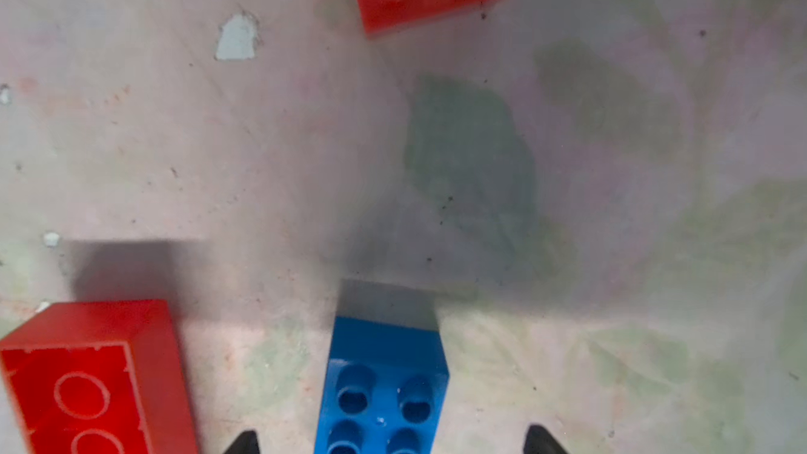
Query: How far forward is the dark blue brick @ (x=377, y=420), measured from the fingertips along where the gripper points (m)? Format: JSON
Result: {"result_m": 0.012}
